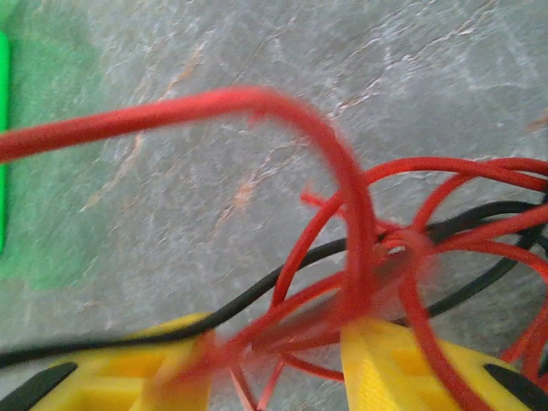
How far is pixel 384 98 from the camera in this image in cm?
14.0

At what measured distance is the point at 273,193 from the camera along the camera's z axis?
16.9cm

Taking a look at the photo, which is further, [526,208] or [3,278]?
[3,278]

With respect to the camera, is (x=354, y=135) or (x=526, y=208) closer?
(x=526, y=208)

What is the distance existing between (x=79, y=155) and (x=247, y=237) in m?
0.211

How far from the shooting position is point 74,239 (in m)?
0.290

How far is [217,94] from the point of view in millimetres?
189

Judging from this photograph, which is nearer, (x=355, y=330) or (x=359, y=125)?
(x=355, y=330)

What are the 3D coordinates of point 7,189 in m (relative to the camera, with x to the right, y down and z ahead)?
(-0.326, -0.016, 0.400)

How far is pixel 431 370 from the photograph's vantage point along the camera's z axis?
0.228 feet

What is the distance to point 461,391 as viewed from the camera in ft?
0.189

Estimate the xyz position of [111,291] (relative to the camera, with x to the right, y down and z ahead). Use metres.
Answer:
(-0.124, 0.066, 0.248)

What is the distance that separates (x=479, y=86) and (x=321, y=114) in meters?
0.064

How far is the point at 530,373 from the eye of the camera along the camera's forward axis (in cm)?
10.3

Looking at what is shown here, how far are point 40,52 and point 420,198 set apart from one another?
44.1cm

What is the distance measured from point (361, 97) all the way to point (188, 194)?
4.62 inches

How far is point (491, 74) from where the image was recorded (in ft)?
0.388

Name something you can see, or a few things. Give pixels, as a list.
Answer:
- black cable [257,295]
